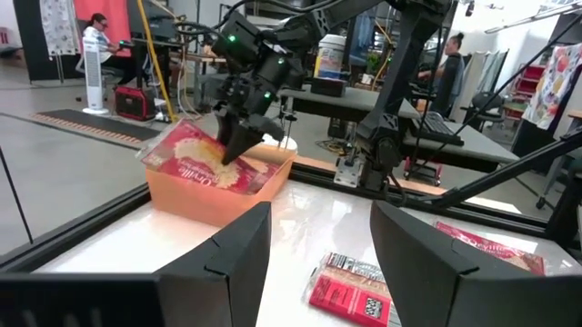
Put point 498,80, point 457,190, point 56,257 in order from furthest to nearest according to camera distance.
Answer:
point 498,80 → point 457,190 → point 56,257

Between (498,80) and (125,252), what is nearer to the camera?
(125,252)

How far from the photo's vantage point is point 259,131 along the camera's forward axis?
1.478 ft

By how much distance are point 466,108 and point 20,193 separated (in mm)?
5912

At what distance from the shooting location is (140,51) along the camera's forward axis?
12.917 ft

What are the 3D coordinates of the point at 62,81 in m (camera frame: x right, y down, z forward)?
(-4.020, -1.482, 5.062)

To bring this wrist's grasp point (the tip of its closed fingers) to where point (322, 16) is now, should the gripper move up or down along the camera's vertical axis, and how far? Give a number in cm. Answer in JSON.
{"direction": "up", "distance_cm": 26.6}

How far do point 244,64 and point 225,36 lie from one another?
1.92 inches

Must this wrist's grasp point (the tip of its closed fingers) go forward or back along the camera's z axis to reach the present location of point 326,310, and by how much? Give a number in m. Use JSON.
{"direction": "forward", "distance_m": 0.217}

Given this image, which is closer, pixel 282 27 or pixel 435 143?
pixel 282 27

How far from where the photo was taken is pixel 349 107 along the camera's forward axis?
95.7 cm

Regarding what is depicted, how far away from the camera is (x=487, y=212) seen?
617 millimetres

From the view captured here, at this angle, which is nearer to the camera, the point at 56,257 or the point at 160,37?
the point at 56,257

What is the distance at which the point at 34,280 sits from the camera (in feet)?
0.11

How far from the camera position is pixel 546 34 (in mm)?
4671

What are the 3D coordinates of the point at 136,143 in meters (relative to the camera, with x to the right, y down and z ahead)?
(-1.641, -0.235, 3.069)

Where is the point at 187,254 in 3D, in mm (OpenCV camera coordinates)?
(-24, 20, 67)

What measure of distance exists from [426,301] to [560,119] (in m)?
4.59

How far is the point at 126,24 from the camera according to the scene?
13.375 ft

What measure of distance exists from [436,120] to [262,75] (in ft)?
2.97

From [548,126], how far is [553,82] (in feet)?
1.89

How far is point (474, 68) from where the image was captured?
5025mm

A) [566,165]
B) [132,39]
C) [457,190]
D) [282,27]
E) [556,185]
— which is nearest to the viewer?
[282,27]

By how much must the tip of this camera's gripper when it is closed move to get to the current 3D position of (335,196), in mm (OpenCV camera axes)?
(76, 44, 501)

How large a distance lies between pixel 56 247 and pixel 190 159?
0.20m

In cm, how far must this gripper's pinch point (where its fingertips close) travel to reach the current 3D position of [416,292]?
4.4

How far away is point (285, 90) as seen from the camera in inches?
40.93
